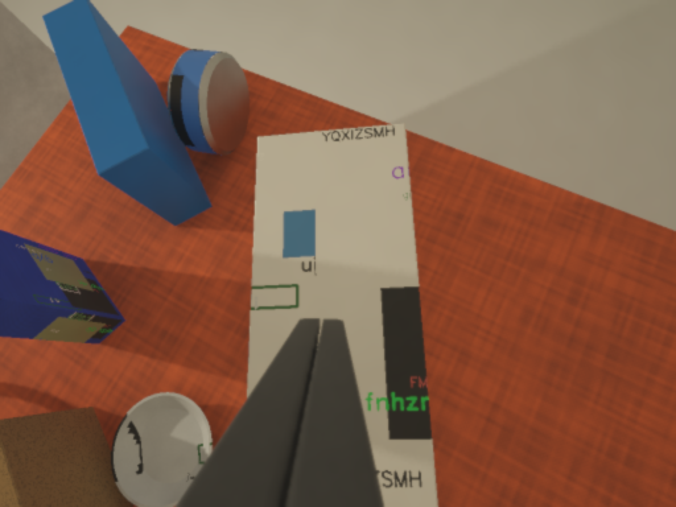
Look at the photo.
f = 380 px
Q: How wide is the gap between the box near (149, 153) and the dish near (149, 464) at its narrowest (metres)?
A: 0.146
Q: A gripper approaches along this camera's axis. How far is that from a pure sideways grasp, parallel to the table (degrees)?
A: 72
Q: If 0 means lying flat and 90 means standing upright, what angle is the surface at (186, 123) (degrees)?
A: 58
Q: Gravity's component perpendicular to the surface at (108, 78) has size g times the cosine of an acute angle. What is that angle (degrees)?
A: 0
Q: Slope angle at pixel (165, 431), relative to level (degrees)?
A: 0
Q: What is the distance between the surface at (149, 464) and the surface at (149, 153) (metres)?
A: 0.237
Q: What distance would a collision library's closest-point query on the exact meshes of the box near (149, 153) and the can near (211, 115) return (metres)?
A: 0.009
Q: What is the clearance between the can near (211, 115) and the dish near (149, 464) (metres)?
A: 0.202
